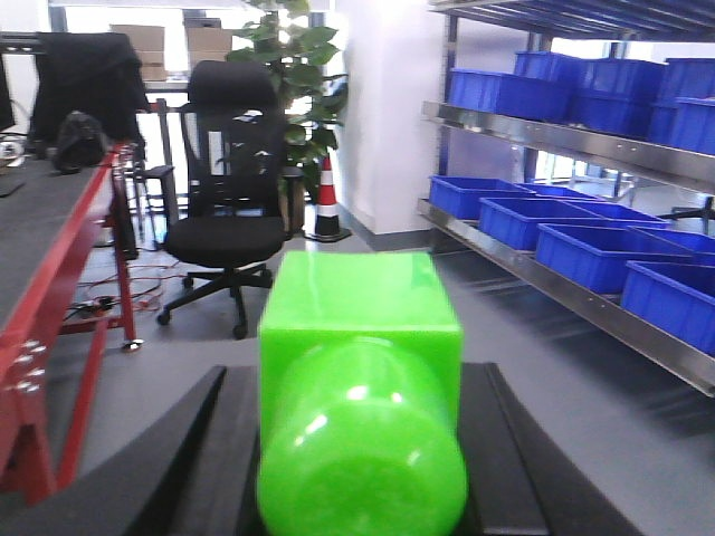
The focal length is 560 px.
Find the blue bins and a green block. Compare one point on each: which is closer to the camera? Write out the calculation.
Blue bins: pixel (581, 251), depth ≈ 194.1 cm
Green block: pixel (360, 318), depth ≈ 9.0 cm
Depths: 9.0 < 194.1
Closer: green block
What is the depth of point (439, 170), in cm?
298.7
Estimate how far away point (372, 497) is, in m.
0.074
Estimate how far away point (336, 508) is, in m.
0.073
